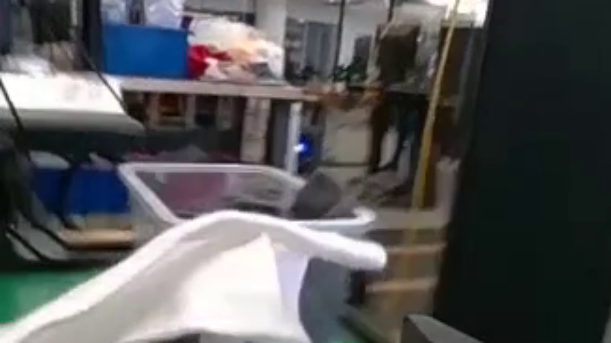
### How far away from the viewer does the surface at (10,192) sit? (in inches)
About 27.8 in

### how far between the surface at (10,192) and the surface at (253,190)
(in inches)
About 11.8 in

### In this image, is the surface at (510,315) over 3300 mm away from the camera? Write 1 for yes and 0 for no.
0

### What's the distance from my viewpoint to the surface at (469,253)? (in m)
About 2.511 m

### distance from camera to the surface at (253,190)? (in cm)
About 69.1 cm

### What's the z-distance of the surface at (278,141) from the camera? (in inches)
About 124.0 in

